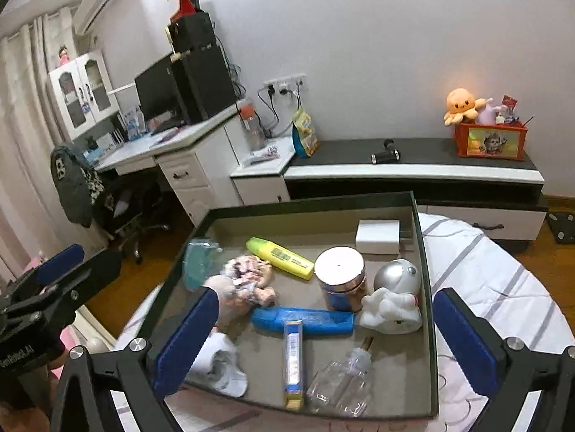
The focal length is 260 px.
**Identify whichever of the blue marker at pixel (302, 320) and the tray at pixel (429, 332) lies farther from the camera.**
blue marker

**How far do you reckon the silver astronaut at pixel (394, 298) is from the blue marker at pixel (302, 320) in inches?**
3.6

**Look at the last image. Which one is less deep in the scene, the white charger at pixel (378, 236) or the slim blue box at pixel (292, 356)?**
slim blue box

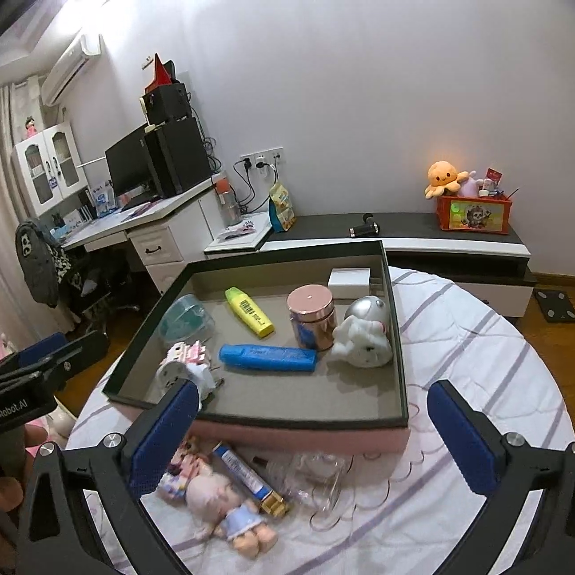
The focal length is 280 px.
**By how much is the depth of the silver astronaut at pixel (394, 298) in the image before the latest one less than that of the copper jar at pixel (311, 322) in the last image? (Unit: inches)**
2.6

